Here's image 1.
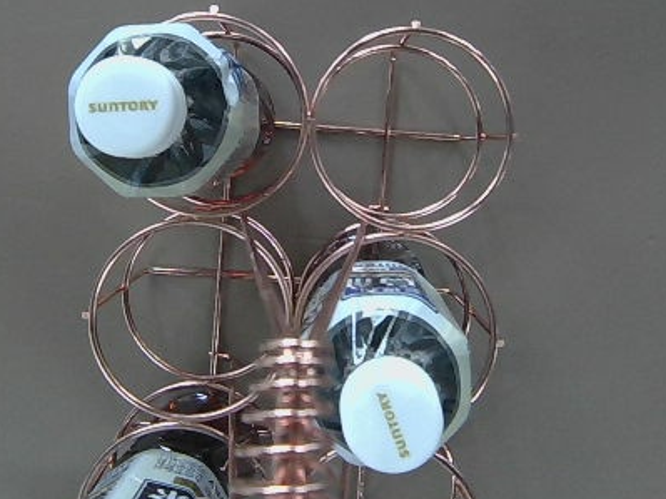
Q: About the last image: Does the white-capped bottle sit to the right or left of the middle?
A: left
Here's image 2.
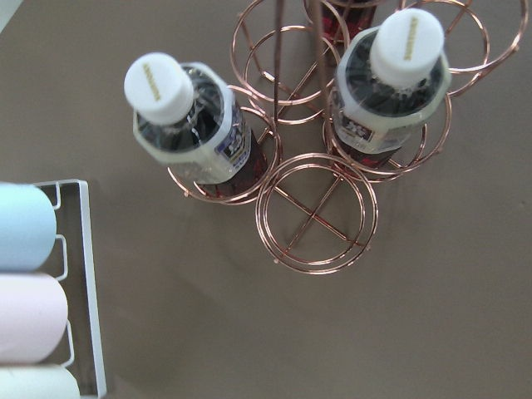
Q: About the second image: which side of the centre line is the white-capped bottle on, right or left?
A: right
